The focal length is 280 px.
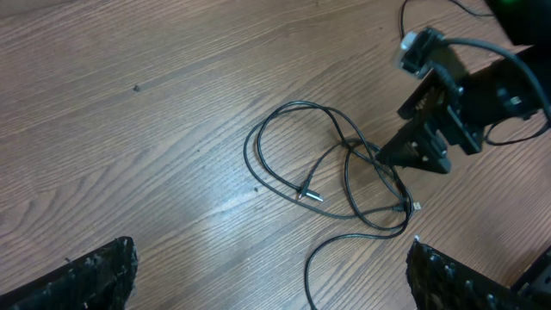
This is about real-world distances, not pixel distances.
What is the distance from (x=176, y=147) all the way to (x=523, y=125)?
68.0 cm

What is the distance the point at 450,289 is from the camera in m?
0.073

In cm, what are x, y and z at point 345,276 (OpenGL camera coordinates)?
(10.3, -18.1, -41.4)

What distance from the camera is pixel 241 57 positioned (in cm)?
45.8

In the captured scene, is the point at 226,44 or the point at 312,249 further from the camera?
the point at 226,44

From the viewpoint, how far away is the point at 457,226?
1.575ft

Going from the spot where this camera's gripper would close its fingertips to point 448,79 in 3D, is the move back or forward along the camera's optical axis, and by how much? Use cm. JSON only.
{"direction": "forward", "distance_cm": 19.4}

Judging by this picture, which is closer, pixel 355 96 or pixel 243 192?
pixel 243 192

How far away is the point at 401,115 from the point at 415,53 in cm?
13.5

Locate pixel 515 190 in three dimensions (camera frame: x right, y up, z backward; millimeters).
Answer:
(456, -68, -528)

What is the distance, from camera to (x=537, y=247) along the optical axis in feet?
1.670

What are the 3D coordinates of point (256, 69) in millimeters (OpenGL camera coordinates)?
(-32, 141, -459)

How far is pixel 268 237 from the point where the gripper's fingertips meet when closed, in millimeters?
317

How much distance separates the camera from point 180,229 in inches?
14.81

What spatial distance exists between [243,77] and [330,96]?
0.494 ft

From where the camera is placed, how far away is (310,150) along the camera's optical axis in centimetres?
44.8

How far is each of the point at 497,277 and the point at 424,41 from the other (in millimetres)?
440

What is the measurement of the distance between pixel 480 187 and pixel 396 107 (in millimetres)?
216

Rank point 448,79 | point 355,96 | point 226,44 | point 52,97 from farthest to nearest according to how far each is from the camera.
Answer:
1. point 355,96
2. point 226,44
3. point 52,97
4. point 448,79

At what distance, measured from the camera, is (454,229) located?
476 millimetres

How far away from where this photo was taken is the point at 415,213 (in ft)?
1.530

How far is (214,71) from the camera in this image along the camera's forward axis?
0.441 m

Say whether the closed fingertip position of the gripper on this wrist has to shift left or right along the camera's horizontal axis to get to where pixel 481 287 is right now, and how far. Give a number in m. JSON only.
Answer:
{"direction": "right", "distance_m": 0.049}

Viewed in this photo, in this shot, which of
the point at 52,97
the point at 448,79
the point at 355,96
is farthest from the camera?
the point at 355,96

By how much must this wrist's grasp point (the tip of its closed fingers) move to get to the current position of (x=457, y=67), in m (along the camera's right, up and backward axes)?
(0.198, 0.129, -0.206)

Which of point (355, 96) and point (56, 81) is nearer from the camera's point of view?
point (56, 81)

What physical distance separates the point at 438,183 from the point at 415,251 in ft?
1.532
